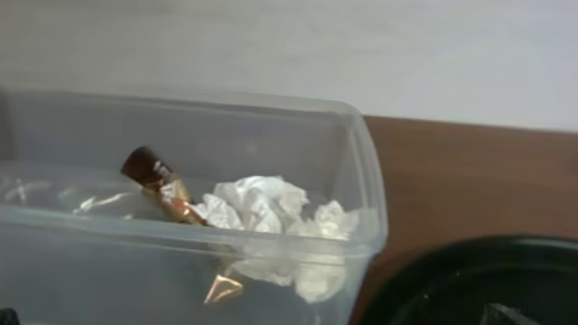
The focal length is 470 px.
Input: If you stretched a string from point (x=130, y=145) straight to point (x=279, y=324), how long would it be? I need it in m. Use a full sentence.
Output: From point (x=130, y=145) to point (x=279, y=324) it is 0.210 m.
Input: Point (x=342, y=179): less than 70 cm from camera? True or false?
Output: True.
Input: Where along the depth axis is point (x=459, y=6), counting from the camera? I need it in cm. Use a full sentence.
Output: The camera is separated from point (x=459, y=6) by 56.7 cm.
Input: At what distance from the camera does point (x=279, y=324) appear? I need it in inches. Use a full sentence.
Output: The distance from the camera to point (x=279, y=324) is 11.9 in.
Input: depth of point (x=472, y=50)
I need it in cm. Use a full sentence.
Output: From the viewpoint of this photo, point (x=472, y=50) is 59.3 cm away.
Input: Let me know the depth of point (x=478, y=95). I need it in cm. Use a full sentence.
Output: The camera is separated from point (x=478, y=95) by 62.2 cm.
